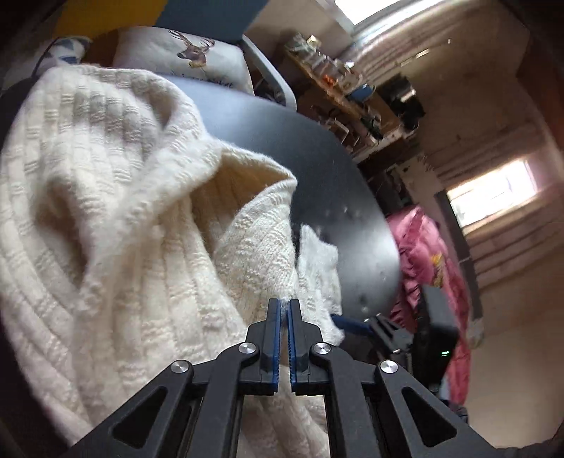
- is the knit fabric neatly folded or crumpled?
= it's crumpled and bunched up.
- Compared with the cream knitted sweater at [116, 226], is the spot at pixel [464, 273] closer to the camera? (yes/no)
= no
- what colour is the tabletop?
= it's black.
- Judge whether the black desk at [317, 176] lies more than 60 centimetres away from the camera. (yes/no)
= no
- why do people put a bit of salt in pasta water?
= it seasons the pasta while it cooks.
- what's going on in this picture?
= a gripper is reaching toward a ribbed knit garment on a dark tabletop, with a second robot arm and a cluttered room in the background.
